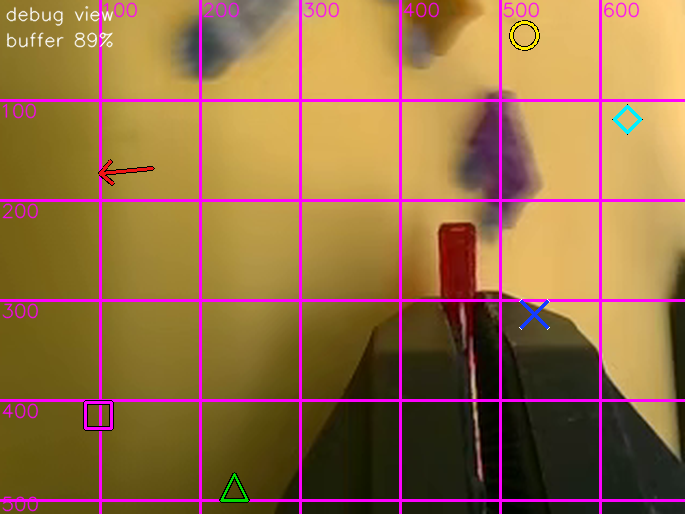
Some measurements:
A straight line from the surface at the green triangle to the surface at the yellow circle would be 10.6 cm long.
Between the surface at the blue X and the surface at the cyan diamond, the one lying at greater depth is the surface at the cyan diamond.
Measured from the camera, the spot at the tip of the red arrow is 7.1 cm away.
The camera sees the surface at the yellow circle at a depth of 15.5 cm.
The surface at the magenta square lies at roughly 7.0 cm from the camera.
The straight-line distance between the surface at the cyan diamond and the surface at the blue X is 14.4 cm.
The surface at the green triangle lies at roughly 8.2 cm from the camera.
